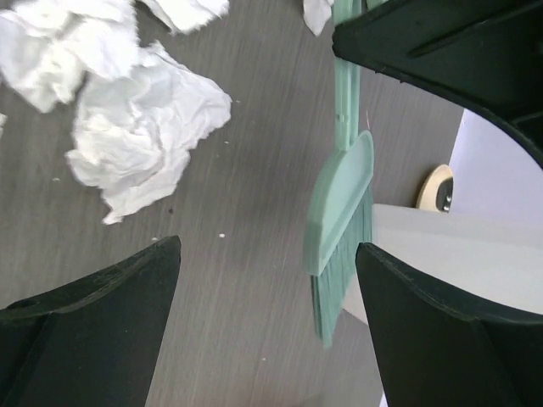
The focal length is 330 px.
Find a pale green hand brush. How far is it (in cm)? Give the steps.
Position in the image: (340, 216)
Endpoints: (322, 338), (359, 102)
Apparent size = √((359 − 322)² + (338 − 102)²) = 239 px
Physical size ≈ 14.3 cm
Distance from the camera = focal length × physical size ÷ apparent size = 330 × 14.3 ÷ 239 = 19.7 cm
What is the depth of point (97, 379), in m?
0.081
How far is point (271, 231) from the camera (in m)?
0.336
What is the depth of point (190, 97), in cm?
22.7
